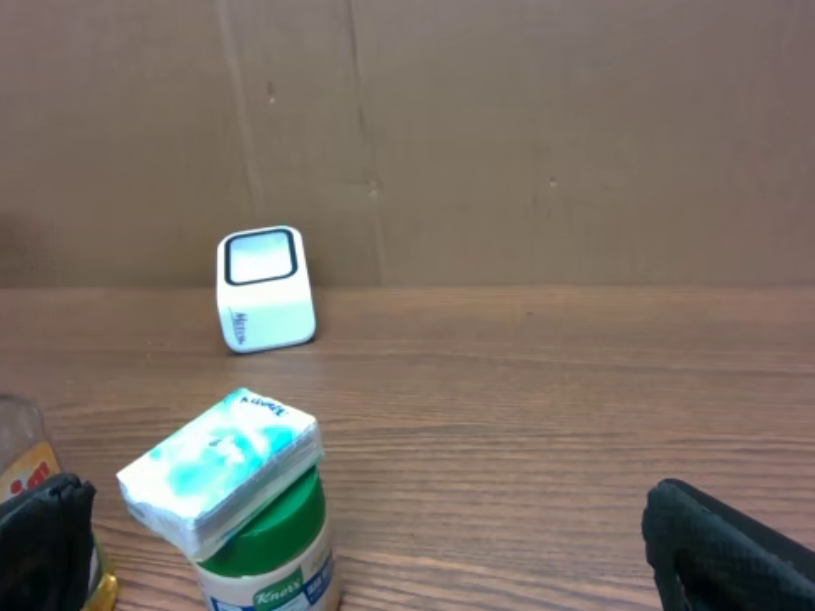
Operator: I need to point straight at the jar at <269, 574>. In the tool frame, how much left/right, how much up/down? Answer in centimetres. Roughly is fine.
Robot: 5 centimetres to the left, then 13 centimetres down
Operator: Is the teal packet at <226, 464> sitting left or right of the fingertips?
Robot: left
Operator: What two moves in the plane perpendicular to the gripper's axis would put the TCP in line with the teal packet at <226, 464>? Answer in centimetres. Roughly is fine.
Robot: 6 centimetres to the left, then 8 centimetres down
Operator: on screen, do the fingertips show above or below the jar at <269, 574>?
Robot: above
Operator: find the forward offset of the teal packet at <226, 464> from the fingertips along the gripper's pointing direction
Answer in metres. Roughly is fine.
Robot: approximately 0.11 metres
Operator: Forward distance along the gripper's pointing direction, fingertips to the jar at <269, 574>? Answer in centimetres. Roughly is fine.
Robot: approximately 9 centimetres
